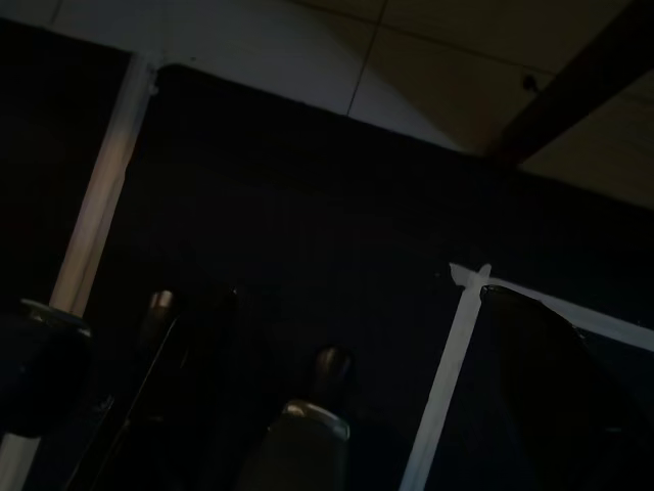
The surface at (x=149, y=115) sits 746 millimetres from the camera.
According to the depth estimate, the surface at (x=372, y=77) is 746 millimetres from the camera.
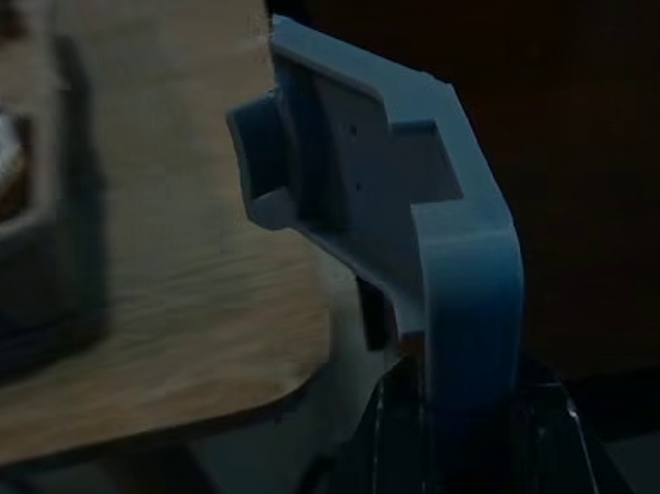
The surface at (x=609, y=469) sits 71 millimetres from the camera.
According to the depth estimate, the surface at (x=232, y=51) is 380 millimetres from the camera.
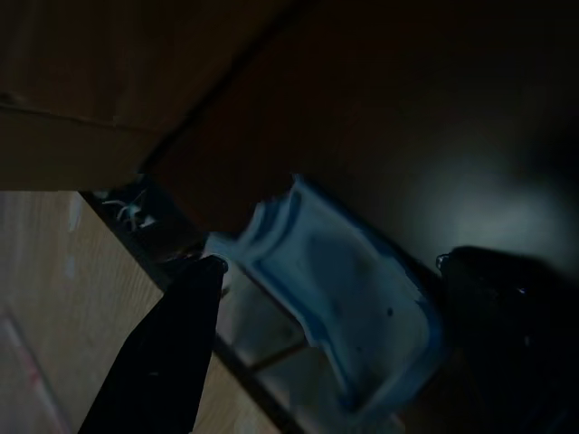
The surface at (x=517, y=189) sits 92 millimetres from the camera.
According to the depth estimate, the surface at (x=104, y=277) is 234 millimetres from the camera.
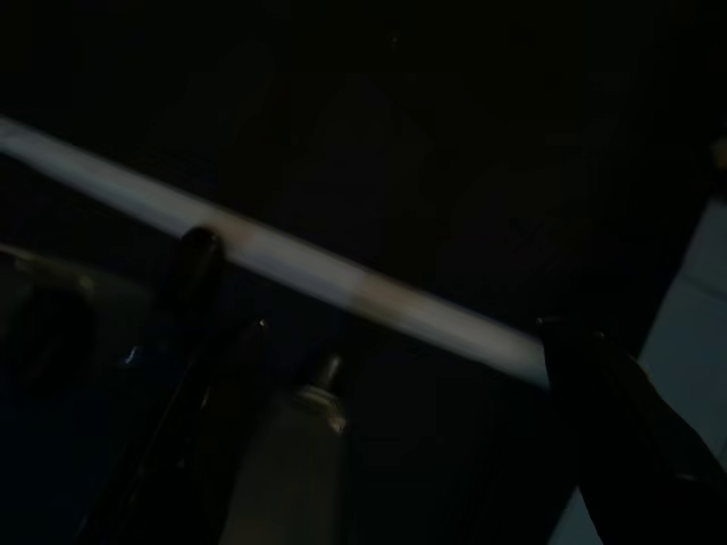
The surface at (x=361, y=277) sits 644 millimetres from the camera.
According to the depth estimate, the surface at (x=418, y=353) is 642 millimetres from the camera.
